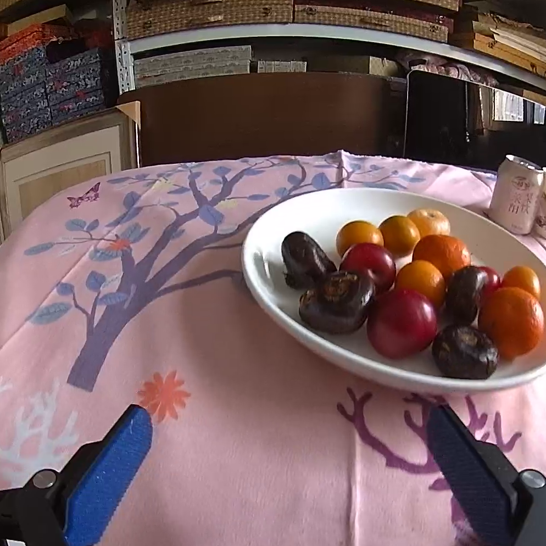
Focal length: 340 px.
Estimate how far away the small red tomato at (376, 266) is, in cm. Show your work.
Real span ≈ 3.6 cm
Opposite edges: (348, 250), (395, 278)
Span in pixels = √((395 − 348)² + (278 − 250)²) = 55 px
Depth = focal length × real span ÷ span in pixels = 340 × 3.6 ÷ 55 = 22.3 cm
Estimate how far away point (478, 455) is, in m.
0.077
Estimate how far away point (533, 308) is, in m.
0.169
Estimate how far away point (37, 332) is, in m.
0.212
